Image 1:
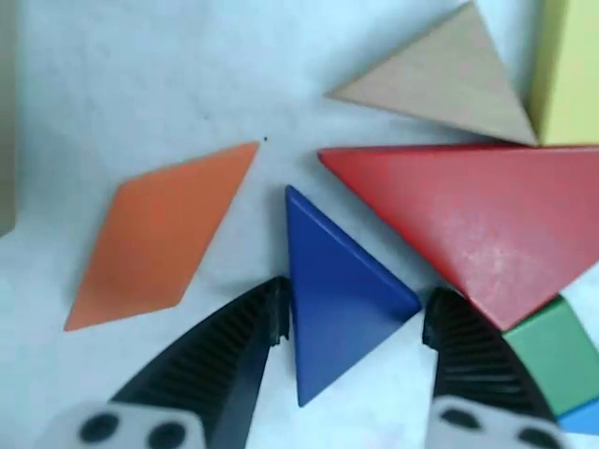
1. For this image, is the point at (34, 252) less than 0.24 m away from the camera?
Yes.
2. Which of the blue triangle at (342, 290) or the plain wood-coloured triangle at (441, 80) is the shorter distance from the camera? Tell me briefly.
The plain wood-coloured triangle.
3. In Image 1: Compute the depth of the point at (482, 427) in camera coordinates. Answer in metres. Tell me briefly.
0.072 m, roughly.
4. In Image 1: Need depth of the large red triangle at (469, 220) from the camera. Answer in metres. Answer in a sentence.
I'd say 0.095 m.
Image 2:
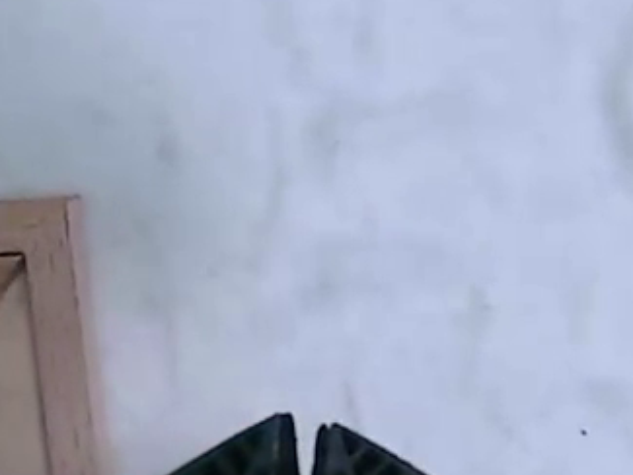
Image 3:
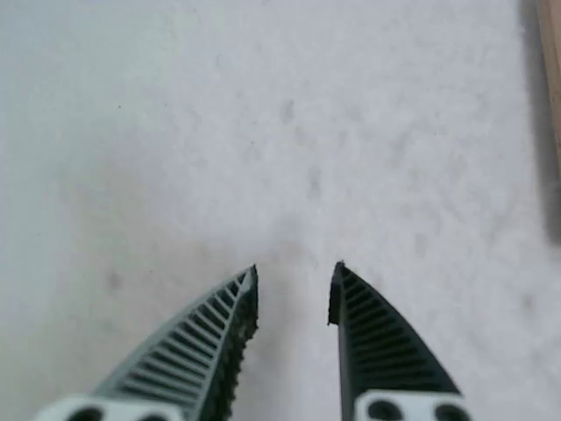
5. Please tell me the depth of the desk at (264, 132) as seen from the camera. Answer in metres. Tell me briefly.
Maybe 0.161 m.
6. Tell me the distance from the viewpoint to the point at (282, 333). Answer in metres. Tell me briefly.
0.142 m from the camera.
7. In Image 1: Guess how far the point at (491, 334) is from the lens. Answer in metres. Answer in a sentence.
The camera is 0.095 m from the point at (491, 334).
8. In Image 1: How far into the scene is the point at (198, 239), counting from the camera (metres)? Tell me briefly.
About 0.102 m.
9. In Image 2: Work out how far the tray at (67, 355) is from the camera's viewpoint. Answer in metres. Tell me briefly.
Approximately 0.171 m.
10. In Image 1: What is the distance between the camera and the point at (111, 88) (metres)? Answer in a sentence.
That's 0.094 m.
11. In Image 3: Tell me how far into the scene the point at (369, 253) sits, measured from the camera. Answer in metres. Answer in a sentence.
I'd estimate 0.144 m.
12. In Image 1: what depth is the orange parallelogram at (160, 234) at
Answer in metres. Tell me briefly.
Maybe 0.101 m.
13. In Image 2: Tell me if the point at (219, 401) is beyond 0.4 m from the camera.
No.
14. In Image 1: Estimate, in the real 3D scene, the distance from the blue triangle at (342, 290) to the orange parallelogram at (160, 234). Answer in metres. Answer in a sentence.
That's roughly 0.046 m.
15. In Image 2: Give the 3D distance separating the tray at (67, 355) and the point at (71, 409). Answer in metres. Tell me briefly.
About 0.011 m apart.
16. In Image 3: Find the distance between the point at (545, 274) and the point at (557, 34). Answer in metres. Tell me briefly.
0.087 m or so.
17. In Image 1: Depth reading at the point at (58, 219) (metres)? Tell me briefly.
Maybe 0.106 m.
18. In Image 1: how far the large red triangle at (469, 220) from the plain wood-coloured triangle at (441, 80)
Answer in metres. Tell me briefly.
roughly 0.031 m
